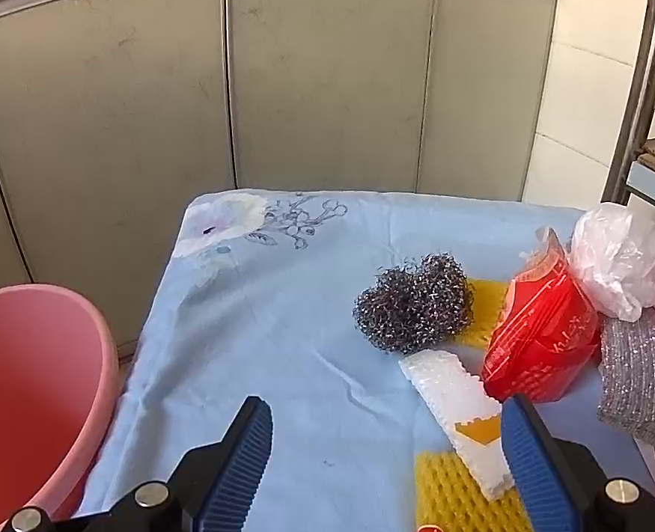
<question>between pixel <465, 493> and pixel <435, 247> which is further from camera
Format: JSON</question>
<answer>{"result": "pixel <435, 247>"}</answer>
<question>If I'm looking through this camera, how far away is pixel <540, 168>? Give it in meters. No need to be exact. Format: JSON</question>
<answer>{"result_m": 1.12}</answer>
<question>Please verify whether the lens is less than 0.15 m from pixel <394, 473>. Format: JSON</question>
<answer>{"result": false}</answer>
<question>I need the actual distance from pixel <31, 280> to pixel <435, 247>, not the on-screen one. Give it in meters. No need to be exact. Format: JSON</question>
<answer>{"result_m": 0.69}</answer>
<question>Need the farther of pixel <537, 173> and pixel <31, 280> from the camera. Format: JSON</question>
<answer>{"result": "pixel <537, 173>"}</answer>
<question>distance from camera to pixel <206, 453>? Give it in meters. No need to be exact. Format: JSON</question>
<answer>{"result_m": 0.09}</answer>
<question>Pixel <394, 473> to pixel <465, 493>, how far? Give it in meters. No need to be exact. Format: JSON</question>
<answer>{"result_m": 0.04}</answer>
